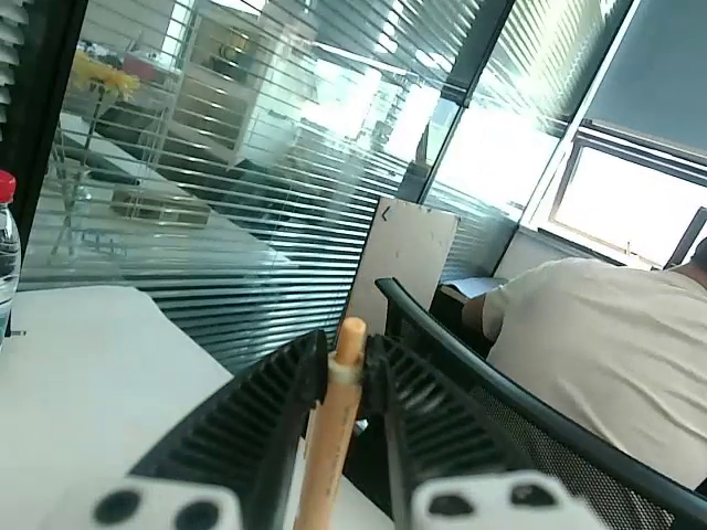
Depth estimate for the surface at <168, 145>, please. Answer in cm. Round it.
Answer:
About 77 cm.
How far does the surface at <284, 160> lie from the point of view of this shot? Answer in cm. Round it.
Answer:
About 95 cm.
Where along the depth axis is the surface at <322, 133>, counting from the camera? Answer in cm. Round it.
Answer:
About 99 cm.
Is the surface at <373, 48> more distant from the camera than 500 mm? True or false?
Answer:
True.
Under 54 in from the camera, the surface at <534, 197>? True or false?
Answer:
False.
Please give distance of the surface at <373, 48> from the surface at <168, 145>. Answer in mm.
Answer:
About 446 mm.
